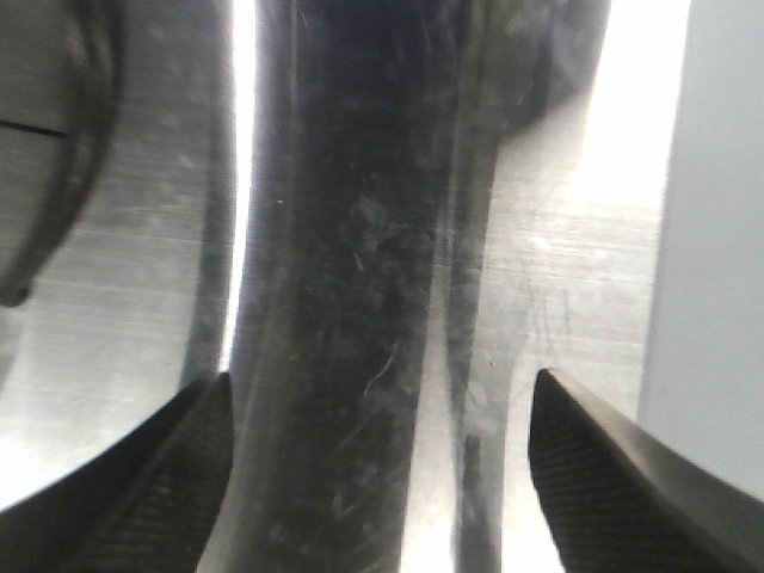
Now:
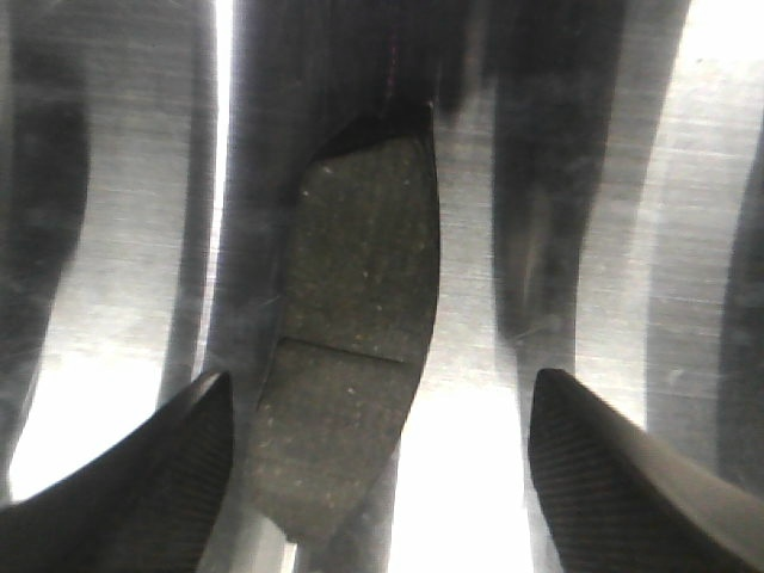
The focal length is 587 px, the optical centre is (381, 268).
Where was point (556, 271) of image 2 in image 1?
[179, 78]
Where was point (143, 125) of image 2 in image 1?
out of view
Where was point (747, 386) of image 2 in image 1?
[322, 164]
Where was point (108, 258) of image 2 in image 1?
out of view
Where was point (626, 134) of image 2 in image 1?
out of view
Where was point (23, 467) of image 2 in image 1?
out of view
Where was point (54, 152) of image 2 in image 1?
out of view
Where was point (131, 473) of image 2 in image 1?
on the gripper
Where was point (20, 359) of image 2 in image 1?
out of view
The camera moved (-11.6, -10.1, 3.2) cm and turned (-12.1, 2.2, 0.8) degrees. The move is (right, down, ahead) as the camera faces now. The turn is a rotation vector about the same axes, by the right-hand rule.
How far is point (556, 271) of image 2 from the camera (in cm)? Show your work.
Match in image 1: (179, 78)
Lens distortion: small
With the camera's turn undone = (179, 78) rotated by (12.1, -2.2, -0.8) degrees = (128, -72)
Disparity in x = 128 - 556 = -428 px
Pixels from centre = 128 - 381 = -253 px
Depth = (focal length × move right - pixels from centre × move ahead) / disparity = (587 × (-11.6) - (-253) × 3.2) / (-428) = (-6809.2 - (-809.6)) / (-428) = -5999.6 / (-428) = 14.0 cm
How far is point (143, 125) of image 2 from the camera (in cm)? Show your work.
Match in image 1: out of view, so can't triangulate
Estimated depth ≈ 13.8 cm
